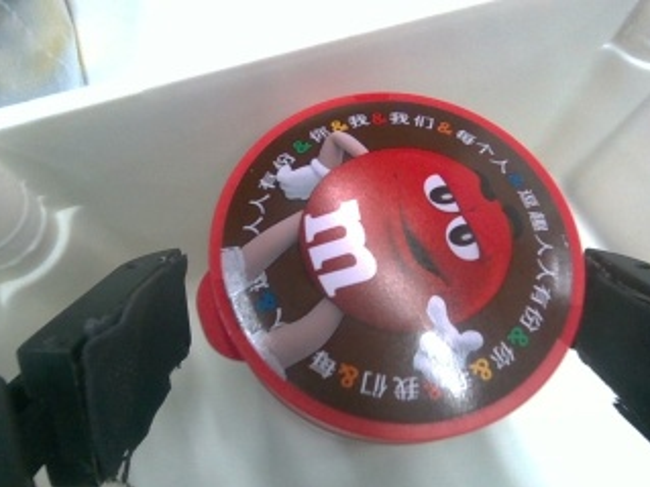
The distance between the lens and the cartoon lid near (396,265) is 7.0cm.
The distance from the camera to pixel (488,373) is 6.5cm.
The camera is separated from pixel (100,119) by 8.1cm.
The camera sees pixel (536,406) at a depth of 13.3cm.
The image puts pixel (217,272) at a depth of 7.3cm.
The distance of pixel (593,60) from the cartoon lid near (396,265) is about 10.3cm.
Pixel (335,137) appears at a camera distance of 8.2cm.
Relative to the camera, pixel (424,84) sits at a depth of 10.6cm.
